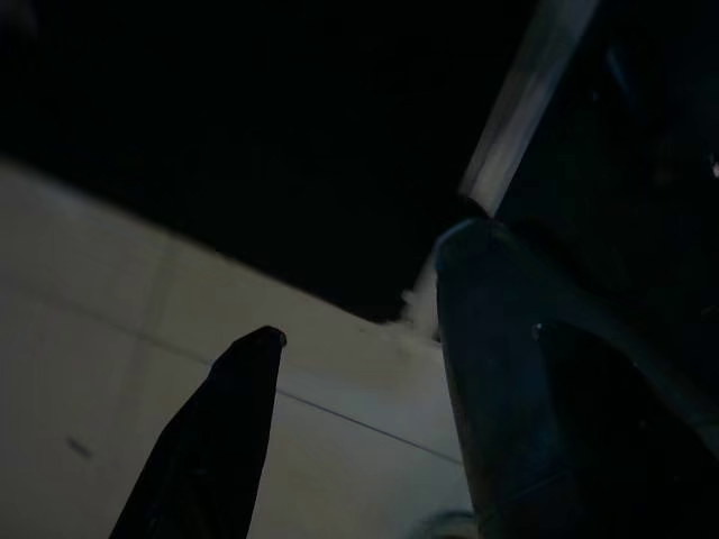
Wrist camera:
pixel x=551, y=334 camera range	10.7 cm
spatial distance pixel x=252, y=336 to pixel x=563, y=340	7.0 cm
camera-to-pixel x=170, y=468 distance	6.9 cm
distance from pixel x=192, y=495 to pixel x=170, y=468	0.5 cm
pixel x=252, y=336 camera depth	10.4 cm
